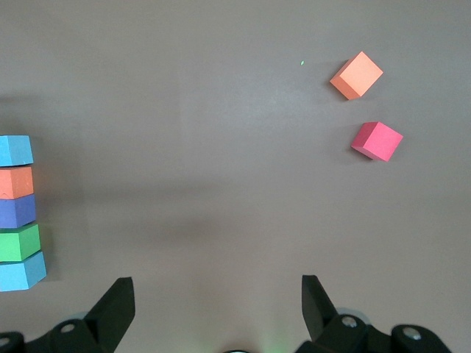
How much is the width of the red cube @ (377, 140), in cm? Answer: Around 8.2 cm, I'd say.
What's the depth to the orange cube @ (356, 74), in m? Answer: Roughly 0.546 m from the viewpoint.
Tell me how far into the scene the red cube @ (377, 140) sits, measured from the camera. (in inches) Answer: It's about 22.5 in away.
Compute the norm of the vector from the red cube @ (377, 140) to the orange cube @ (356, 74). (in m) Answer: About 0.138 m, straight-line.
